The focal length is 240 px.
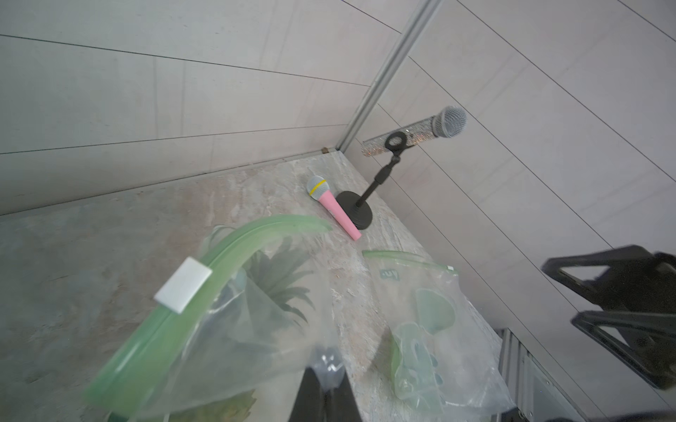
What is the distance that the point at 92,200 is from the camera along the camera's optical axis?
340 mm

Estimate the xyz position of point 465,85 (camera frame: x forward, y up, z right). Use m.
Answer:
(0.576, 0.311, 0.336)

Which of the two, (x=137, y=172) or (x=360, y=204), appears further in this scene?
(x=360, y=204)

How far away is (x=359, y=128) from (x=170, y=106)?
1.794ft

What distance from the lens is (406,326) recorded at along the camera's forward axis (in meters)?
0.472

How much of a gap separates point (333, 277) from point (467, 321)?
341mm

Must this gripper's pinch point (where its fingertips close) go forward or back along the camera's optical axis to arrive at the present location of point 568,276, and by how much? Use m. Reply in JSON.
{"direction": "forward", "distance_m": 0.167}

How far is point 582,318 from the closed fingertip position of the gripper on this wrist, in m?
0.288

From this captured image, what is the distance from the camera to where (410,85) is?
648 mm

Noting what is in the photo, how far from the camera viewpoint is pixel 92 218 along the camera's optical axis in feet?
1.078

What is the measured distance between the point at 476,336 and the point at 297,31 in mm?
682

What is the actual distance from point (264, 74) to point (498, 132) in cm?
54.4

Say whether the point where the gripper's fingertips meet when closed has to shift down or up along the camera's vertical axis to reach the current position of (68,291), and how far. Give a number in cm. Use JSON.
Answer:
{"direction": "down", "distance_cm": 2.6}

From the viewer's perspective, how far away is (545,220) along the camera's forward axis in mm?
559

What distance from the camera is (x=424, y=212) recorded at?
730mm

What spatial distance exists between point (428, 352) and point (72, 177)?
638mm

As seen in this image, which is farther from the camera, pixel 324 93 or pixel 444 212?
pixel 444 212

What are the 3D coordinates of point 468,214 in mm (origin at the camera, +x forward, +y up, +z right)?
(657, 17, 391)

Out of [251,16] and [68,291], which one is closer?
[68,291]

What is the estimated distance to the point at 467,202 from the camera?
2.132 ft

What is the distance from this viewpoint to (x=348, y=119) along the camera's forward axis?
70.7 cm

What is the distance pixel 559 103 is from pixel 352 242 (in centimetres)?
51.5

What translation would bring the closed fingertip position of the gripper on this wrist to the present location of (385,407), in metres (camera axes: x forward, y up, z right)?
(0.288, -0.234, 0.093)

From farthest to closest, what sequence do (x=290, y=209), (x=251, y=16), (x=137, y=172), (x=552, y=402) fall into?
(x=552, y=402) > (x=290, y=209) > (x=137, y=172) > (x=251, y=16)

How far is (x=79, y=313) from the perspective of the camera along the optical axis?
0.885 feet

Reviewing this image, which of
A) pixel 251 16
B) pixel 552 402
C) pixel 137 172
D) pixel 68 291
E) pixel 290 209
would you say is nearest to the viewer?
pixel 68 291

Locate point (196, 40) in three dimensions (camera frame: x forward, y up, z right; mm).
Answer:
(306, 220, -170)
